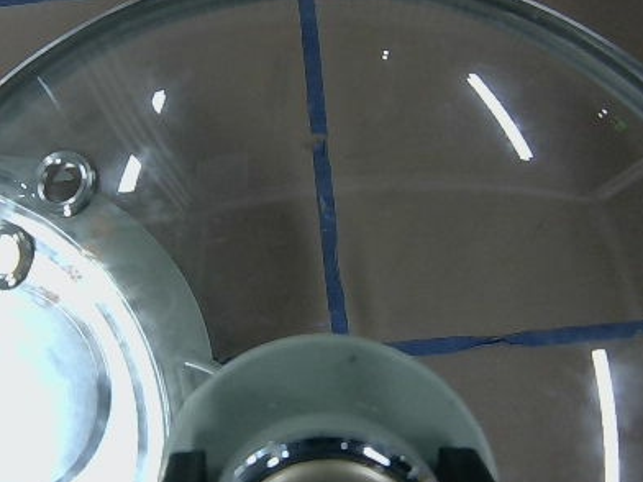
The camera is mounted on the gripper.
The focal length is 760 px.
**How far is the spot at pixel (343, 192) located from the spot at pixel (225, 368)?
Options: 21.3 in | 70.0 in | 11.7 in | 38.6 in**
11.7 in

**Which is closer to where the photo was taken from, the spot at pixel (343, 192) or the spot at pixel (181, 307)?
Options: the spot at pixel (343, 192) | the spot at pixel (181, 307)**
the spot at pixel (181, 307)

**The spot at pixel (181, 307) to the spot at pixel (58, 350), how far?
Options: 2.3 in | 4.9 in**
2.3 in

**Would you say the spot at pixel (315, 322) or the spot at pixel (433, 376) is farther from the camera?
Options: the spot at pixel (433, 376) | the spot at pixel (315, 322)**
the spot at pixel (315, 322)

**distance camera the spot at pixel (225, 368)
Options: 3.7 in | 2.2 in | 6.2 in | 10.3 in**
6.2 in

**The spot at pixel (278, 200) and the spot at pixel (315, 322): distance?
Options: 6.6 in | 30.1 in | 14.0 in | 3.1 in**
3.1 in

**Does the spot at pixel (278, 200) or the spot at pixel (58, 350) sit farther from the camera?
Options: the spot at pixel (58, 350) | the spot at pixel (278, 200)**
the spot at pixel (278, 200)

